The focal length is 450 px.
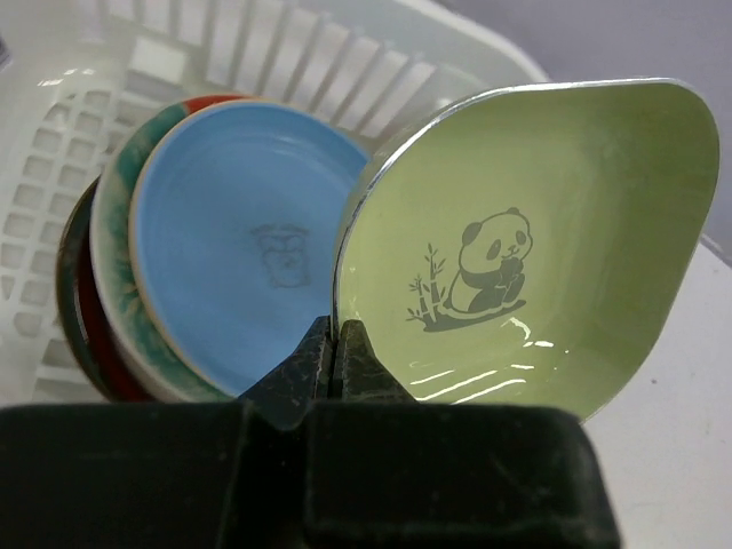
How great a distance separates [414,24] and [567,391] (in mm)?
230

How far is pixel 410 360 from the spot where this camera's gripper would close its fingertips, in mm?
45

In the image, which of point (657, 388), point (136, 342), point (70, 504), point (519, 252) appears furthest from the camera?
point (657, 388)

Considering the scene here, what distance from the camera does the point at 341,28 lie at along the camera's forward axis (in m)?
0.287

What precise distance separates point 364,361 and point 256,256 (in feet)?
0.608

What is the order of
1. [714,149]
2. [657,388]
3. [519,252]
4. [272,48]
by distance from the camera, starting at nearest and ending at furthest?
[714,149] → [519,252] → [272,48] → [657,388]

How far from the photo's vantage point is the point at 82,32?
1.029 ft

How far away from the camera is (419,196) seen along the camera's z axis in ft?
0.503

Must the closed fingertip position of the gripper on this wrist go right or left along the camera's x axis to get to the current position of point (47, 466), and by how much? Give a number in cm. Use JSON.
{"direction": "left", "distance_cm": 1.7}

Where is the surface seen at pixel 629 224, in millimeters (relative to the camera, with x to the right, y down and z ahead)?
(110, -22, 180)

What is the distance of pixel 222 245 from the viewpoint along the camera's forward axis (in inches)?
10.21

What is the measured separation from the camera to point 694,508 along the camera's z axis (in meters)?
0.534

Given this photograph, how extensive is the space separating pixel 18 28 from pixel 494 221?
1.057 ft

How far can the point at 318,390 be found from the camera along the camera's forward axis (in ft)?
0.288

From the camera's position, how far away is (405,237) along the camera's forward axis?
15.9cm

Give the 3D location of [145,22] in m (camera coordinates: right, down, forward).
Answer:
(-0.144, -0.175, 0.302)

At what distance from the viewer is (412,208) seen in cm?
15.5

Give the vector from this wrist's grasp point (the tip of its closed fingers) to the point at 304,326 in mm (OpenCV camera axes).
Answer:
(-28, 13, 134)

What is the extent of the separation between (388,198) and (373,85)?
218 mm

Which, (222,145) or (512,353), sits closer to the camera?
(512,353)

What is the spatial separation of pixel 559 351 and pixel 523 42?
0.457 m

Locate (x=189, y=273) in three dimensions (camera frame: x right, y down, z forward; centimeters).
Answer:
(-9.0, -0.3, 24.0)

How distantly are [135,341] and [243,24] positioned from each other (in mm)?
214

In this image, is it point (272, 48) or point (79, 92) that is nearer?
point (272, 48)

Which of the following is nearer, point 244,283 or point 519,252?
point 519,252

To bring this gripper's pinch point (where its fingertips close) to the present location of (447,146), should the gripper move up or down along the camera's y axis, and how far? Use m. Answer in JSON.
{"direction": "up", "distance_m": 0.060}

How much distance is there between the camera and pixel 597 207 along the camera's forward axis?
0.181 m
